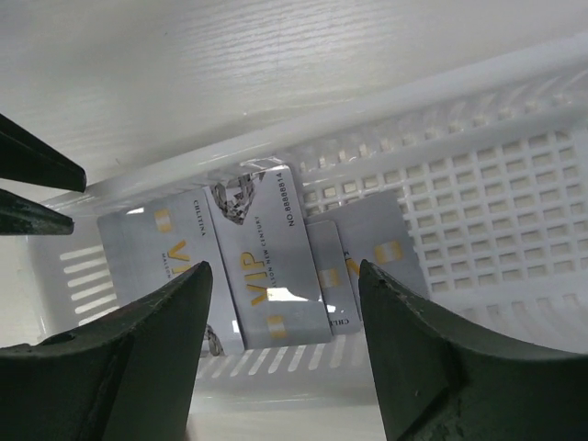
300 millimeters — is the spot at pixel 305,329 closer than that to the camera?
Yes.
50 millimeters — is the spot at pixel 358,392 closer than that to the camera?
No.
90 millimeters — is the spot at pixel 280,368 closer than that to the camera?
No.
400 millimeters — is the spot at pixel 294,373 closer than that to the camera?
Yes.
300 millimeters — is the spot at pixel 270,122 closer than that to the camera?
Yes.
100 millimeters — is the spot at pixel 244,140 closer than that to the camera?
No.
